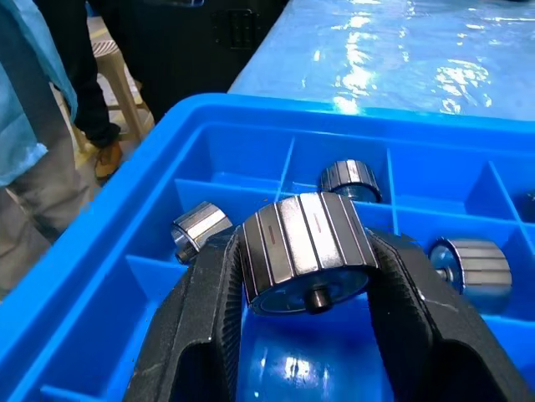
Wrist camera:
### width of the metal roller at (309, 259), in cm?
Approx. 3 centimeters

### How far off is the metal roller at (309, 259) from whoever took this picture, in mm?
Approx. 77 millimeters

